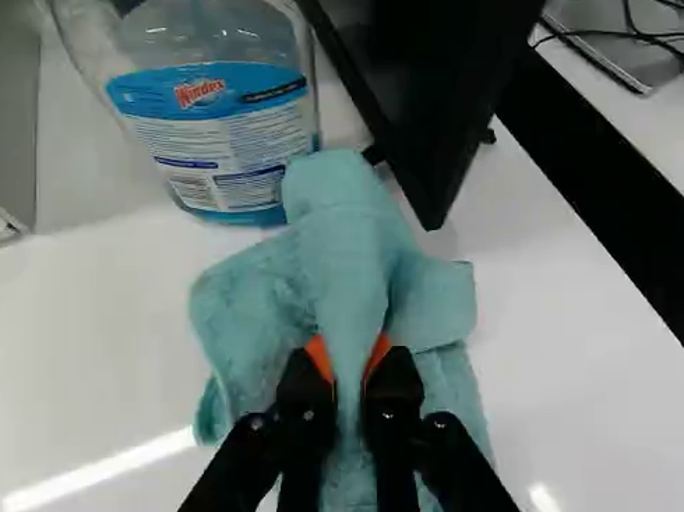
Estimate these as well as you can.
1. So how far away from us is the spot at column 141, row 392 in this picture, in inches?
7.8 in
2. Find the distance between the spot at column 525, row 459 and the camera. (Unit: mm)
177 mm
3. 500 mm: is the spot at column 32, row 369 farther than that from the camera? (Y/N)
N
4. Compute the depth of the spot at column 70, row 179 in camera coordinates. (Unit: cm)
28.0 cm
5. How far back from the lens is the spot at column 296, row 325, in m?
0.188 m
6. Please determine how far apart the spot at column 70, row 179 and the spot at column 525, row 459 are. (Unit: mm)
384 mm
